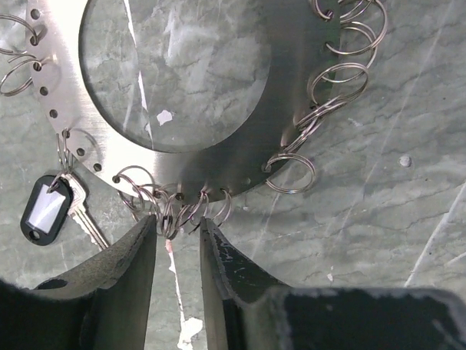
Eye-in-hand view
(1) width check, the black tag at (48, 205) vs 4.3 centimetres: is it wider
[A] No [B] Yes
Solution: [A] No
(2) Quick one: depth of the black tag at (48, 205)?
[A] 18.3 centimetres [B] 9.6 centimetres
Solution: [A] 18.3 centimetres
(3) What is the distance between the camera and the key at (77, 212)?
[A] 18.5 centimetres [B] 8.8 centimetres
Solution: [A] 18.5 centimetres
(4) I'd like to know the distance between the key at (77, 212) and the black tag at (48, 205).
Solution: 1.6 centimetres
